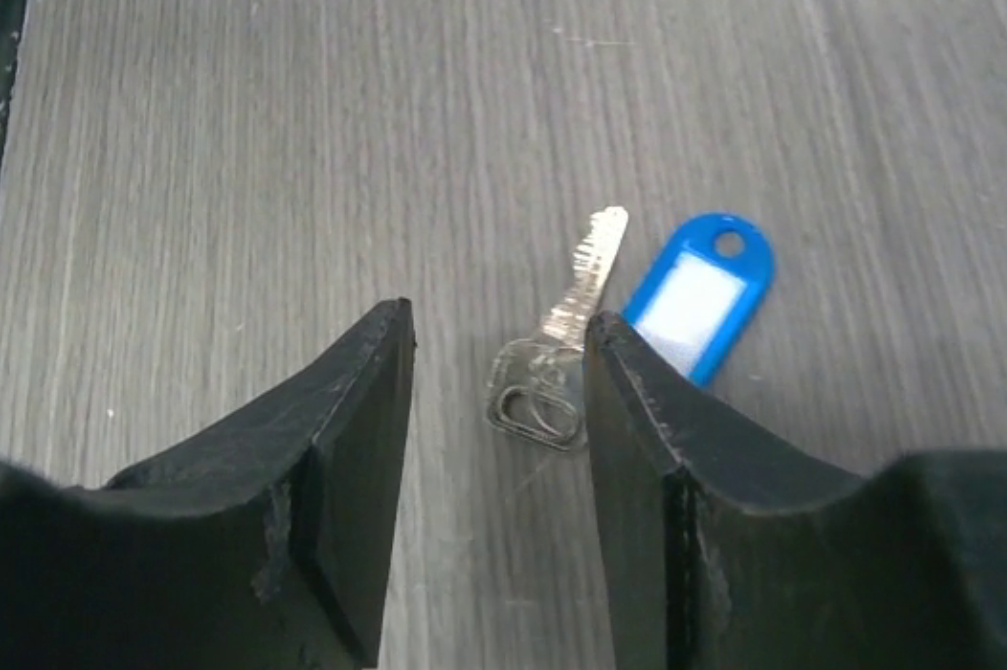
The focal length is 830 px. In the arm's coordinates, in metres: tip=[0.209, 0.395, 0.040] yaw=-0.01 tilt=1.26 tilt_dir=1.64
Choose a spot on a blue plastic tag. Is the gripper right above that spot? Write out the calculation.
Blue plastic tag: at (695, 297)
Where the gripper would land: (528, 361)
Error right in the picture ≈ 0.036 m
Error up in the picture ≈ 0.009 m
Picture right, in the arm's axes = (cos(yaw), sin(yaw)) = (cos(-0.01), sin(-0.01)) = (1.000, -0.010)
Picture up, in the arm's axes = (-sin(yaw), cos(yaw)) = (0.010, 1.000)
Move = error right × picture right + error up × picture up = 0.036 × (1.000, -0.010) + 0.009 × (0.010, 1.000) = (0.036, 0.009) m
Goal = tip + move = (0.209, 0.395) + (0.036, 0.009) = (0.245, 0.404) m
Length of the move = √(0.036² + 0.009²) = 0.037 m
Lined up (within 0.02 m)? 0.037 ≥ 0.02, so no
